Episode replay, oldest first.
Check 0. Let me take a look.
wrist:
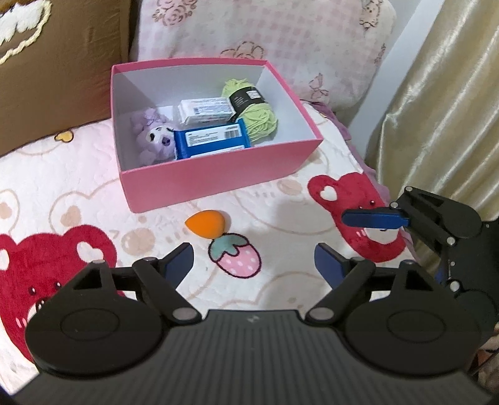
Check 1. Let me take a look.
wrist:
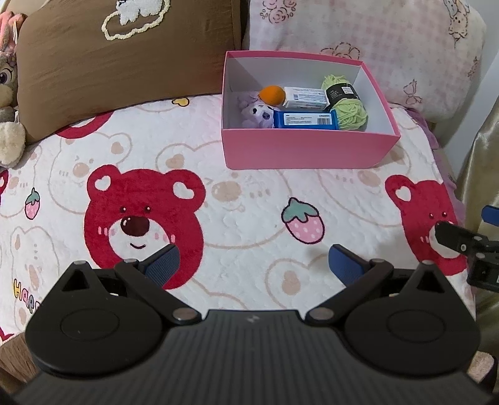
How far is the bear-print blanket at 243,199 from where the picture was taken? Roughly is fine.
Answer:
~38 cm.
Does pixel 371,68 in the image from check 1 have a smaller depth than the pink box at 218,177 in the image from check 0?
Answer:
No.
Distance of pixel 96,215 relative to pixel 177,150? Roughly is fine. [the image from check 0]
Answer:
~15 cm.
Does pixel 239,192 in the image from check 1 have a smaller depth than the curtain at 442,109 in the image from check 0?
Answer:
Yes.
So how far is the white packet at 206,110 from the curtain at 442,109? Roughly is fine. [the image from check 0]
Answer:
~71 cm.
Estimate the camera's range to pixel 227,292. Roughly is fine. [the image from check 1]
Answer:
~31 cm.
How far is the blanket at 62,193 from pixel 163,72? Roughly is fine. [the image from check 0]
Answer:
~25 cm.
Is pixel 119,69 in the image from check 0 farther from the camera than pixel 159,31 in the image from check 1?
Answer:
No.
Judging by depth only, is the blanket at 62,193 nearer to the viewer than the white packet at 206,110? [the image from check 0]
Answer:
Yes.
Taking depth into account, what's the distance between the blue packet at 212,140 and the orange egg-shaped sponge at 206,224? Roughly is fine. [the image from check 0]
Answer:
~13 cm.
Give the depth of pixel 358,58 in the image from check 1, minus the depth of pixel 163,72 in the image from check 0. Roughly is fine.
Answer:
7 cm.
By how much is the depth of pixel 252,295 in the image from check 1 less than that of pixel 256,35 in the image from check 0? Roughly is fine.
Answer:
5 cm.
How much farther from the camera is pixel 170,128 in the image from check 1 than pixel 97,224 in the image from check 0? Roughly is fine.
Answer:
16 cm.
